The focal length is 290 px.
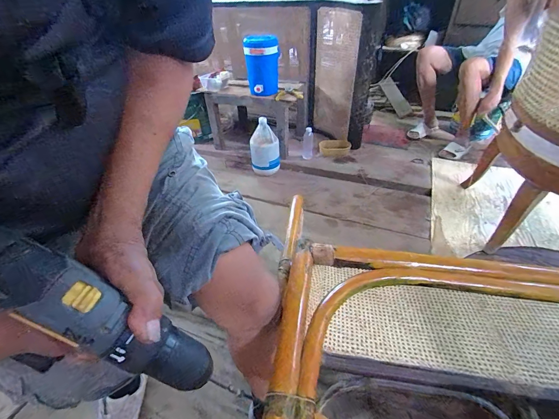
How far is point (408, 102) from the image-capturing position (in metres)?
2.20

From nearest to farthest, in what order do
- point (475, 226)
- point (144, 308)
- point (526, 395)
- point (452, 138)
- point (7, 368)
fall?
point (144, 308) → point (7, 368) → point (526, 395) → point (475, 226) → point (452, 138)

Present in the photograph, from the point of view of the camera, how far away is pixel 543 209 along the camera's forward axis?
135.7 cm

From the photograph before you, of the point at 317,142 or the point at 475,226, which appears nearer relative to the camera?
the point at 475,226

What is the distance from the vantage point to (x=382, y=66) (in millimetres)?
2346

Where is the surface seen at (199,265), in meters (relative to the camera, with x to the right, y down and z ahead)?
(-0.103, 0.072, 0.374)

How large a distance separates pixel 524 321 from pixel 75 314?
116.5 centimetres

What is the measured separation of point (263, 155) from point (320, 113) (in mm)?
603

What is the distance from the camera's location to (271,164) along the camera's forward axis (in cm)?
157.3

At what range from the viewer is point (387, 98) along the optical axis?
2297 millimetres

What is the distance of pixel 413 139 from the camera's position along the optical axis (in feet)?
6.31

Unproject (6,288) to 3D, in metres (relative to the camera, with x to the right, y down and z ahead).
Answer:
(-0.184, 0.053, 0.195)

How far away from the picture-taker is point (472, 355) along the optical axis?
80.4 centimetres

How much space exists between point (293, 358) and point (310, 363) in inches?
0.82

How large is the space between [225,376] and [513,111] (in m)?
1.33

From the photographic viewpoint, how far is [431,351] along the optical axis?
81.8 cm

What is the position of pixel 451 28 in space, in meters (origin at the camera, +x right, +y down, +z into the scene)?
(1.138, -1.196, 1.923)

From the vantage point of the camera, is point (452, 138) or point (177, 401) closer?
point (177, 401)

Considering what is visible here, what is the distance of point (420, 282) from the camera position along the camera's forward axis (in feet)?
1.39

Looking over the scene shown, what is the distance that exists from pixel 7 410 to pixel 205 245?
93.6 cm

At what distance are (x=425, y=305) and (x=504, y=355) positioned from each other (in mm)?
224

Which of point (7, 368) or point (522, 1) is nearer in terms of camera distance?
point (7, 368)

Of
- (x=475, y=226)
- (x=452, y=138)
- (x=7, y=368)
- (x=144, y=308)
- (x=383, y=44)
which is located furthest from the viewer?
(x=383, y=44)
